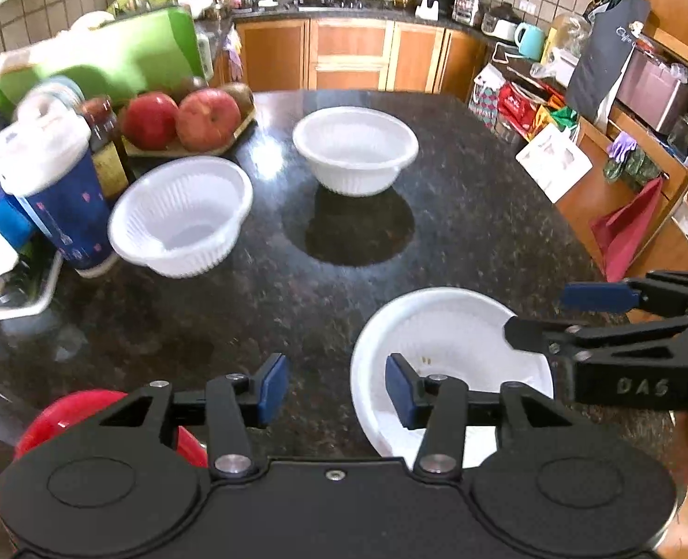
1. what is distance of the blue cup at pixel <64, 210> to the camera
Tell me briefly.
I'd say 0.201 m.
2. how far away is the point at <366, 113> from the camera in this shot
Tell me briefly.
I'd say 0.364 m.
3. How far is the dark speckled granite counter at pixel <473, 201> from me, looking through this camera? Tell me briefly.
Close to 0.376 m.
4. Tell me which of the point at <297, 317> and the point at <206, 133> is more distant from the lens. Tell me briefly.
The point at <206, 133> is further away.
5. ok so the point at <78, 124> and the point at <419, 245>, which one is further away from the camera in this shot
Tell me briefly.
The point at <419, 245> lies farther out.
